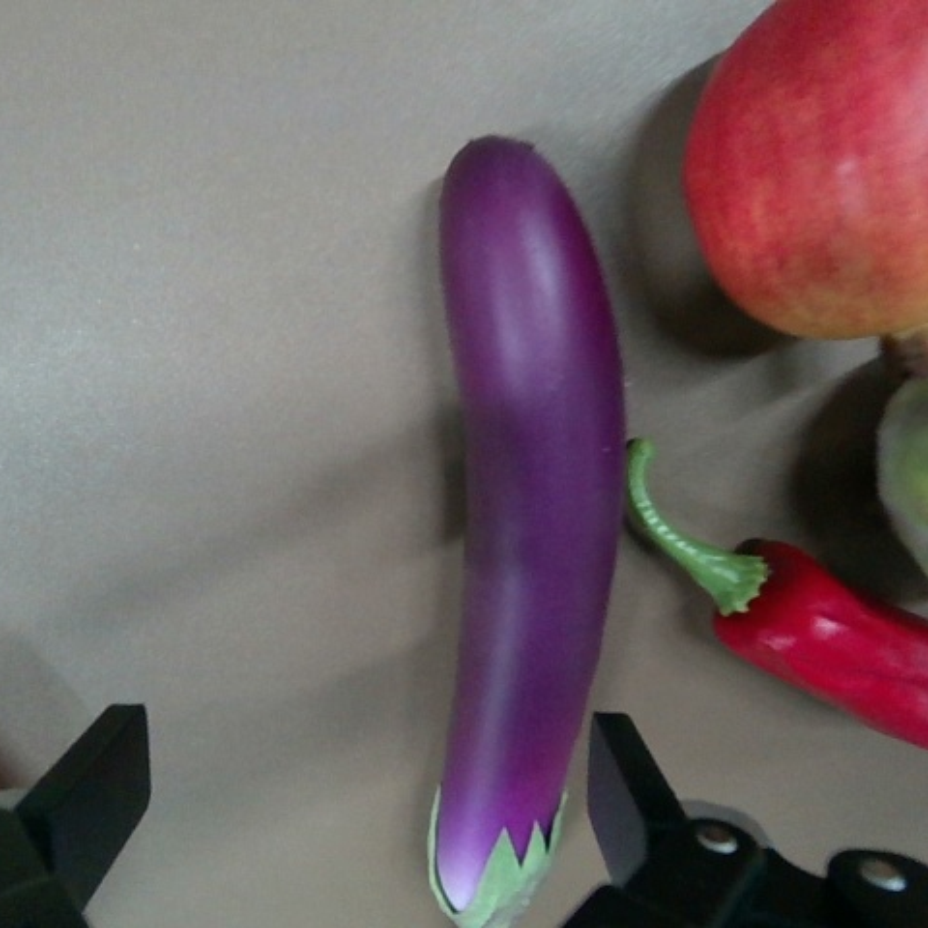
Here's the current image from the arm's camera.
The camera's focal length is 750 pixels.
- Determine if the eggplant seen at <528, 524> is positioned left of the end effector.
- No
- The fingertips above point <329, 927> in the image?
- Yes.
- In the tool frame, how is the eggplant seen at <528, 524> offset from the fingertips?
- The gripper should go 0.037 m to the right, 0.048 m up and 0.018 m forward.
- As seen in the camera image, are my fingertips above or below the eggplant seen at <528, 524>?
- The fingertips appear below the eggplant seen at <528, 524> in the camera image.
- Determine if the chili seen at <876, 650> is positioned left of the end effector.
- No
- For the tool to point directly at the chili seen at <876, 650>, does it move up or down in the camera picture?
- Direction: up.
